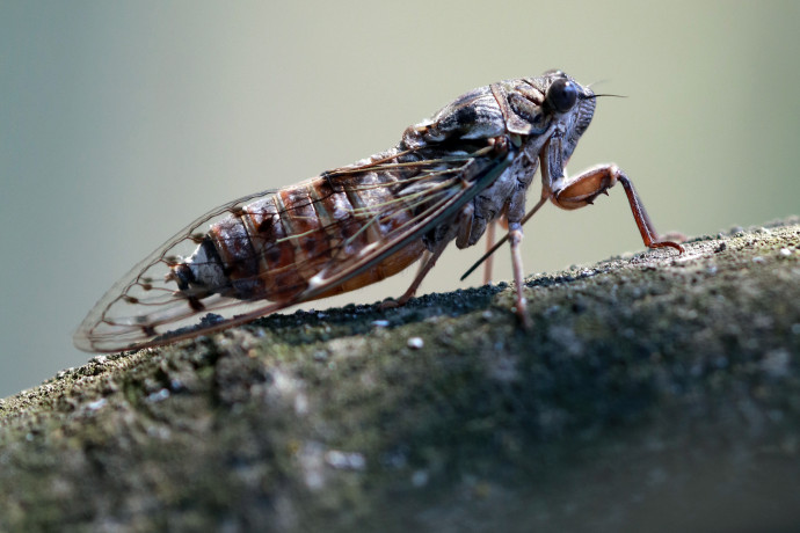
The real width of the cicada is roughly 9mm.
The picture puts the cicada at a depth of 52mm.
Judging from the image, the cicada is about 35mm long.
